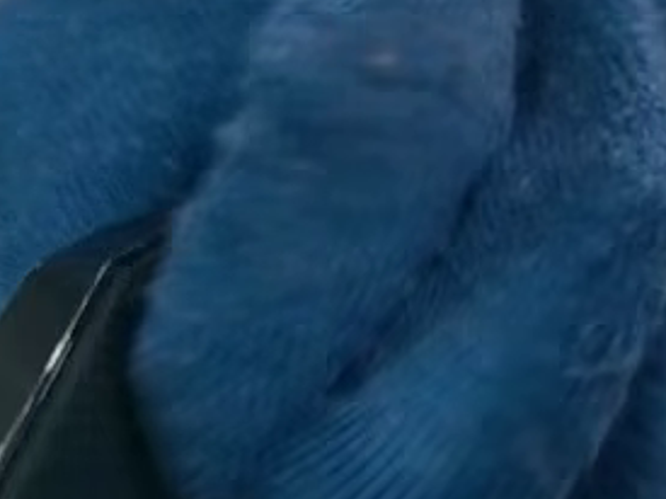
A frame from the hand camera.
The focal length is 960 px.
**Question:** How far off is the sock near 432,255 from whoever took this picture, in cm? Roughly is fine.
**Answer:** 8 cm

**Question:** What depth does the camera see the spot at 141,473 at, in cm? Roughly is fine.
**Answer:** 8 cm

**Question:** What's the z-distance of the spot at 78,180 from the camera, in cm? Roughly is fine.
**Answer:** 10 cm

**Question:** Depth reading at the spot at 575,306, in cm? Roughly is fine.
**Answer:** 7 cm

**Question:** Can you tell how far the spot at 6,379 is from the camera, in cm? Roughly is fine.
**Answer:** 7 cm

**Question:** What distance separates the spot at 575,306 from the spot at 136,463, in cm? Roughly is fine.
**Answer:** 4 cm

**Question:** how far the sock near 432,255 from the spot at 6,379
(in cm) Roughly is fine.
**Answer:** 3 cm

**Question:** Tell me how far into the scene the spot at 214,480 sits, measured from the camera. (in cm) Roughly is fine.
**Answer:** 8 cm

